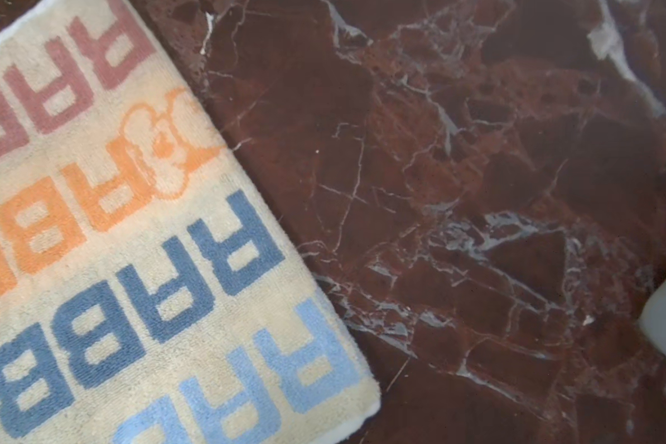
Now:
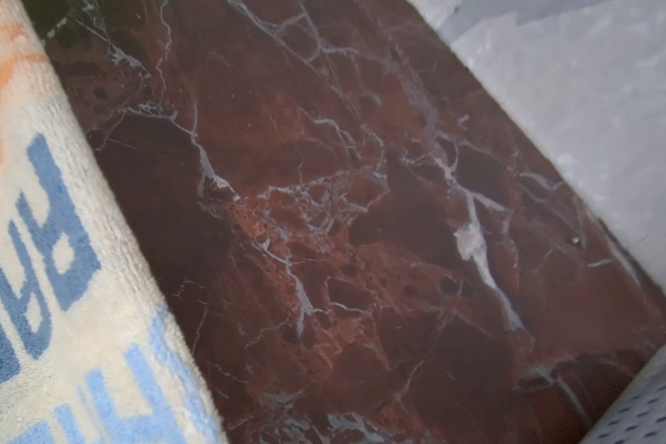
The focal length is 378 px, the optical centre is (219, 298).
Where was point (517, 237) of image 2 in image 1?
[656, 26]
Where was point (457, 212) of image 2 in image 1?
[589, 13]
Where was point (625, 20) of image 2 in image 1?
out of view
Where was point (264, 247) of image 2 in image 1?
[403, 82]
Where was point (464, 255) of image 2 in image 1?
[600, 55]
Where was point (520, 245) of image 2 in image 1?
[659, 33]
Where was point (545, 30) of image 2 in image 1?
out of view
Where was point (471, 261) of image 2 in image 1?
[607, 60]
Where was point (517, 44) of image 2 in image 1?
out of view
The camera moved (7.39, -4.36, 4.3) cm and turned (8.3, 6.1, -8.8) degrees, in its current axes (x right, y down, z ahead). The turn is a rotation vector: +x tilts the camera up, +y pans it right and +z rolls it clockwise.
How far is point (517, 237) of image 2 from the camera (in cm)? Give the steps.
Same point in image 1: (656, 26)
Lens distortion: small, but non-square pixels can throw off triangulation
Estimated depth ≈ 23.8 cm
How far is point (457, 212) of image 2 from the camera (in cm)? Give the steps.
Same point in image 1: (589, 13)
Lens distortion: small, but non-square pixels can throw off triangulation
Estimated depth ≈ 23.6 cm
